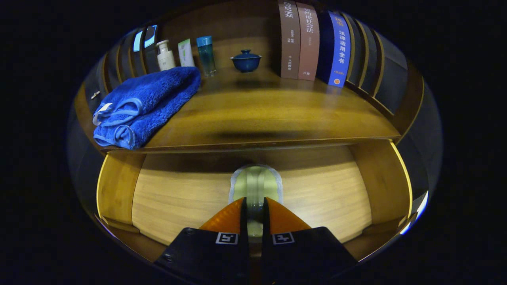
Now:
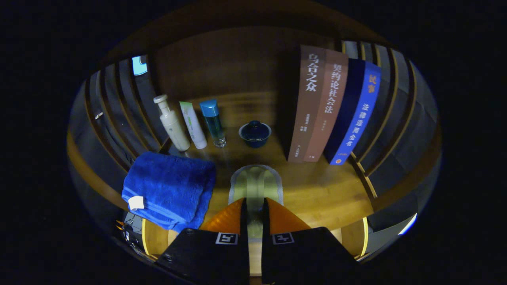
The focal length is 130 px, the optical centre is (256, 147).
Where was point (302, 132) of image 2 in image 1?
[290, 43]
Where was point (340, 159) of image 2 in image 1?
[337, 79]
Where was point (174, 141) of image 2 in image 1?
hidden
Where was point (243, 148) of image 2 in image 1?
[233, 76]
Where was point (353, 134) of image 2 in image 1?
[341, 52]
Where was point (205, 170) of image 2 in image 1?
[189, 70]
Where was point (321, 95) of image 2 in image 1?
[299, 21]
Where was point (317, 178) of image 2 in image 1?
[317, 90]
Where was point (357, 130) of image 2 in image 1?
[344, 48]
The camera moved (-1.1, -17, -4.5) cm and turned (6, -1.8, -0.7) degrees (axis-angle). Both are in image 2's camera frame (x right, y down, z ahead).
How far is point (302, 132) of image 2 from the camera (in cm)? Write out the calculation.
Match in image 1: (290, 43)
Lens distortion: too large to triangulate
Estimated depth ≈ 22.0 cm
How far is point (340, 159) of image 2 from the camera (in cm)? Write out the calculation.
Match in image 1: (337, 79)
Lens distortion: too large to triangulate
Estimated depth ≈ 25.1 cm
